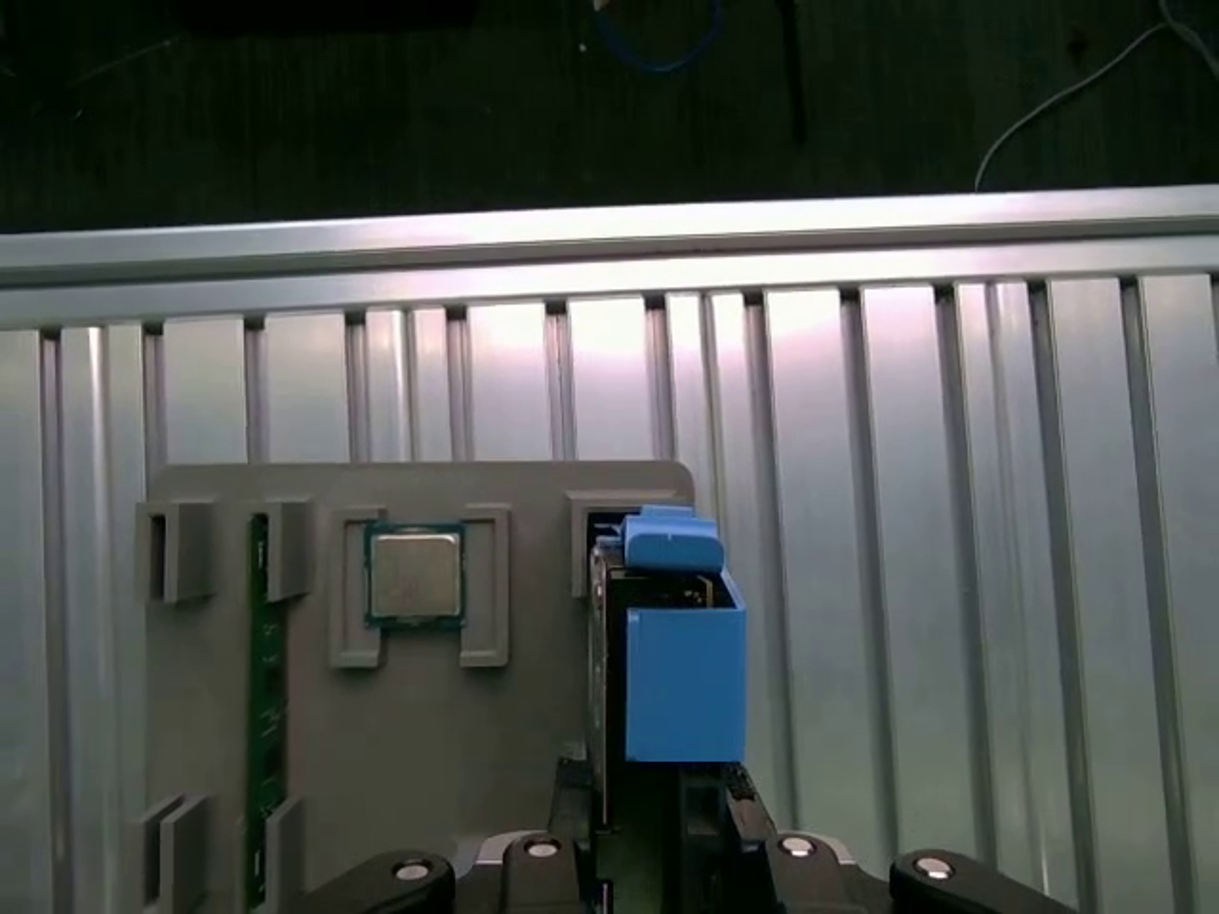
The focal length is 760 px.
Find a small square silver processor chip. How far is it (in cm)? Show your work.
Position in the image: (412, 562)
Opposite edges: (415, 528), (415, 623)
Span in pixels = 623 − 528 = 95 px
Real span ≈ 3.4 cm
Depth = focal length × real span / span in pixels = 760 × 3.4 / 95 = 27.2 cm
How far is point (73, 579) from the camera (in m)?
0.283
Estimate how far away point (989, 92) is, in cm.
117.2
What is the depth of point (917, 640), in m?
0.298
